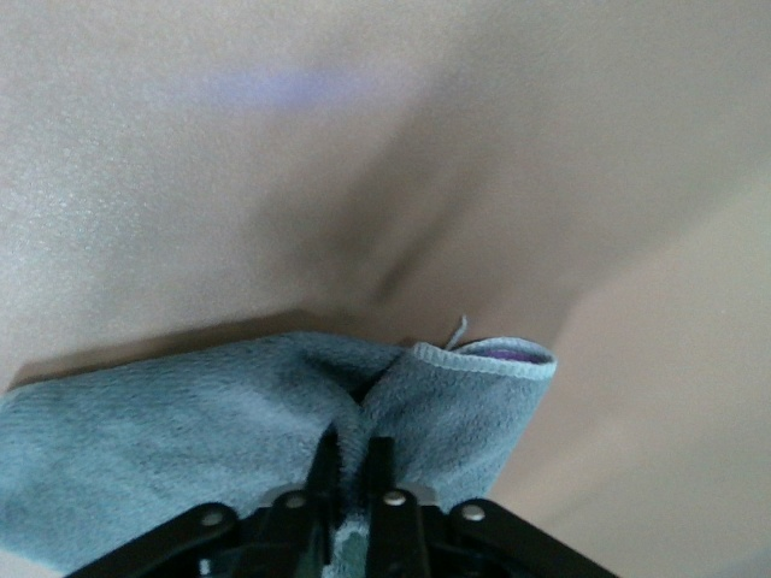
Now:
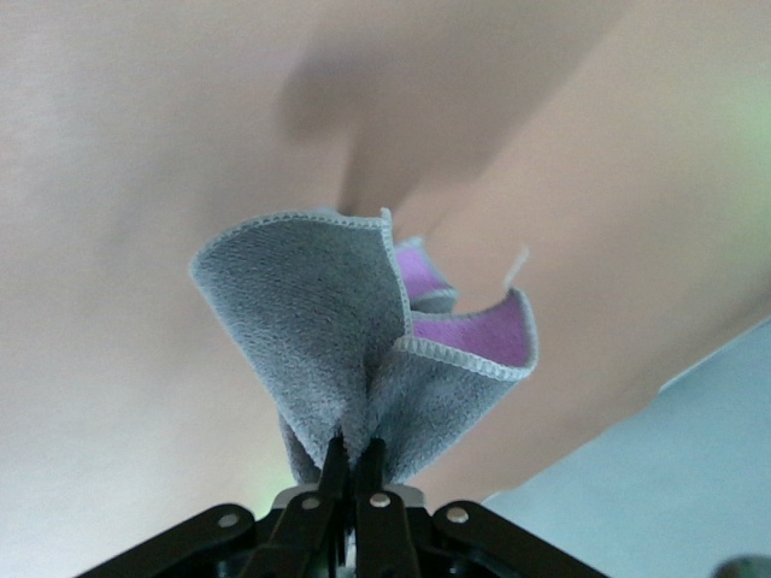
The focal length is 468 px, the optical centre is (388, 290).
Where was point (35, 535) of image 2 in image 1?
out of view
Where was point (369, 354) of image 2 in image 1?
moved
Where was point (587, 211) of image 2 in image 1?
[657, 426]
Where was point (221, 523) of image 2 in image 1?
on the gripper
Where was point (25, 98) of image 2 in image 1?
out of view
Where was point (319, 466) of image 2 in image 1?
on the gripper
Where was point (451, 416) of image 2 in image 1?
moved
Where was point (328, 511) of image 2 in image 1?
on the gripper
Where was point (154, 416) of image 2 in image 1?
out of view
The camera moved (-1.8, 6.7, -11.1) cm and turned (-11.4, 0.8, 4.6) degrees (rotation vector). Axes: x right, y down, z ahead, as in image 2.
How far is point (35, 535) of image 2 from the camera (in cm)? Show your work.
In image 1: out of view, so can't triangulate
Depth by eye ≈ 49.5 cm
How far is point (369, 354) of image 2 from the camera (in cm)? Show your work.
In image 1: it moved, so can't triangulate
Depth by eye ≈ 15.3 cm
